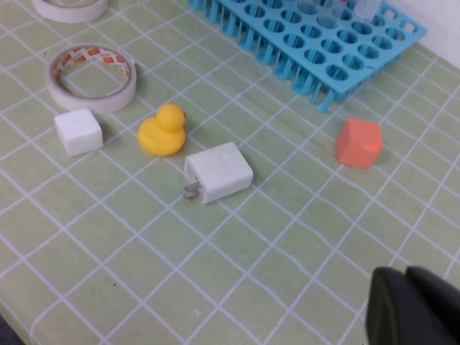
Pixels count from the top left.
Prompt: Tell me the distance between the camera and the duck. Give it in meters. Reply in plain English.
Response: I'd say 0.436 m.

Prompt: is the orange cube over 0.022 m wide
True or false?
Response: True

Prompt: how wide the charger is? Give it in meters. Reply in plain English.
Response: The charger: about 0.057 m.

Prompt: Where along the depth axis is the orange cube, counting from the camera? Give it in meters. Reply in plain English.
Response: The depth is 0.462 m.

